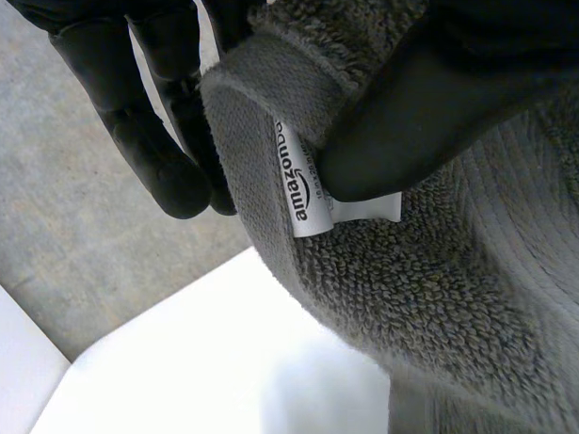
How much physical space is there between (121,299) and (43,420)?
18.3cm

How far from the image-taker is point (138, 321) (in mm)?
559

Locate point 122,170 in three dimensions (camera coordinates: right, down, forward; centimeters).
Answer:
(-24.4, -6.8, 53.8)

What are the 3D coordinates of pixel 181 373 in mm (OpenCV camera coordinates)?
(-110, 159, 373)

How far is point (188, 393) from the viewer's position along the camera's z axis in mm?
337

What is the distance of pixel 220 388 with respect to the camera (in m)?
0.323

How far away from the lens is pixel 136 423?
0.335 m

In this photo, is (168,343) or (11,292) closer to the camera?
(168,343)

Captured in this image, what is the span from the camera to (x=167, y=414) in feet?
1.064

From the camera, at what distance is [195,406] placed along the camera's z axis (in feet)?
1.037

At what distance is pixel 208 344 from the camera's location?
400mm

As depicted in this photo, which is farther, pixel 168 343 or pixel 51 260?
pixel 51 260

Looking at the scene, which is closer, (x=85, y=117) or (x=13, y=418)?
(x=13, y=418)

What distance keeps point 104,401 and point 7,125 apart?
1.255ft

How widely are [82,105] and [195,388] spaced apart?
0.408 m

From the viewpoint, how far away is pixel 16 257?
528 millimetres

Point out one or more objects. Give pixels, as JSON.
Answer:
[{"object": "label", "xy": [301, 189]}]

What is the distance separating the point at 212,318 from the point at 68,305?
0.878 feet
